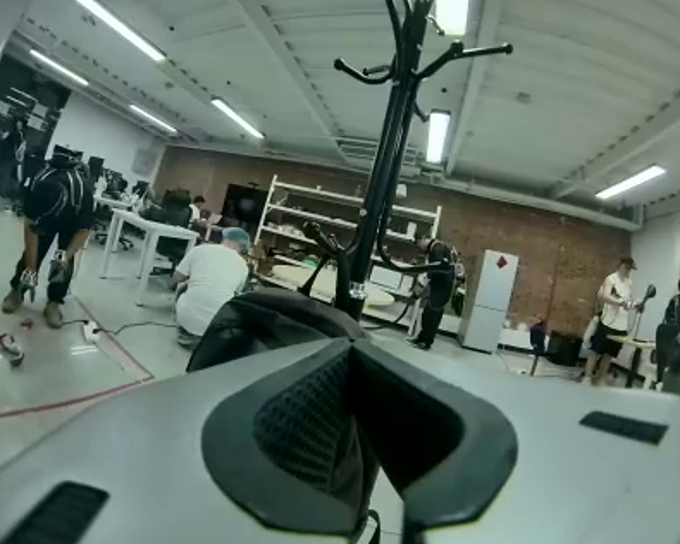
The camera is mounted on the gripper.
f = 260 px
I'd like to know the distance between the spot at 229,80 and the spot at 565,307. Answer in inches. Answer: Between the spot at 229,80 and the spot at 565,307, the distance is 245.1 in.
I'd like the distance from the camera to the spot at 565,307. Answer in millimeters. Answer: The spot at 565,307 sits 3574 mm from the camera.
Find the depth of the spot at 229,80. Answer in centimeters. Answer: Looking through the camera, the spot at 229,80 is about 272.5 cm away.
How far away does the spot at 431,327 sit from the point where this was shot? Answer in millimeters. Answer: From the lens, the spot at 431,327 is about 3044 mm away.
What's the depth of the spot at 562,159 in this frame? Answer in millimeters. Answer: The spot at 562,159 is at a depth of 2571 mm.
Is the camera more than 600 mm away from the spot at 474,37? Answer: Yes.
